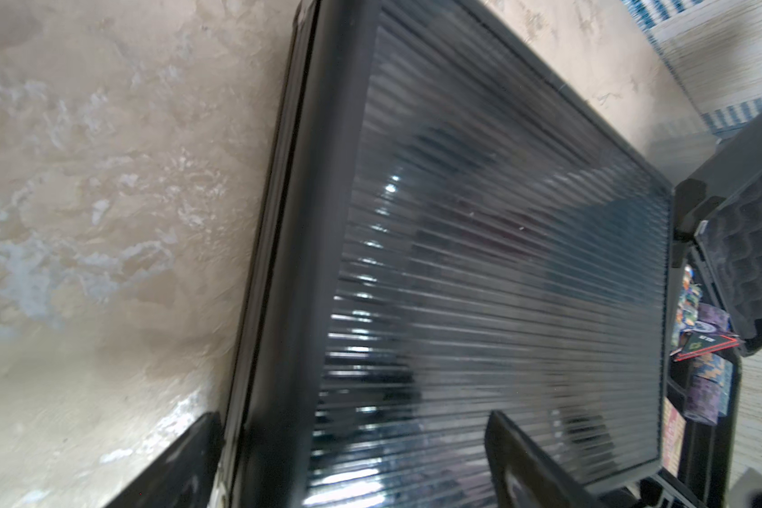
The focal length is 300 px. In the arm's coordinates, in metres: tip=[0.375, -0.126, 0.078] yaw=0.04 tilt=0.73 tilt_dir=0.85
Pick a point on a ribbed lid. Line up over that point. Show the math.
Ribbed lid: at (473, 272)
Spot straight below the gripper: (354, 424)
Offset right in the image ~ 0.058 m
Offset up in the image ~ 0.045 m
Image right, in the arm's axes = (cos(yaw), sin(yaw)) = (cos(0.04), sin(0.04)) = (0.999, 0.040)
Image up, in the arm's axes = (-sin(yaw), cos(yaw)) = (-0.040, 0.999)
Move = offset right * image right + offset up * image up = 0.058 * (0.999, 0.040) + 0.045 * (-0.040, 0.999) = (0.056, 0.047) m
New position = tip + move = (0.375, -0.126) + (0.056, 0.047) = (0.431, -0.079) m
Length of the move = sqrt(0.056**2 + 0.047**2) = 0.073 m
Already lined up (within 0.02 m)? 0.073 >= 0.02, so no
